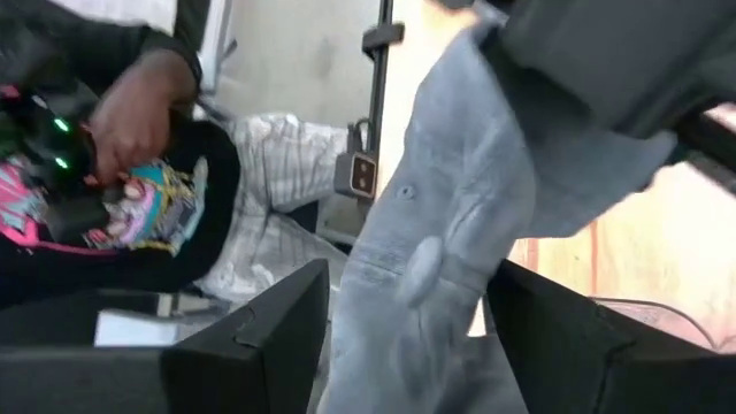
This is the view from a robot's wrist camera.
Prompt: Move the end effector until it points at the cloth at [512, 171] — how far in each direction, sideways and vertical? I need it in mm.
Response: right 23, up 33

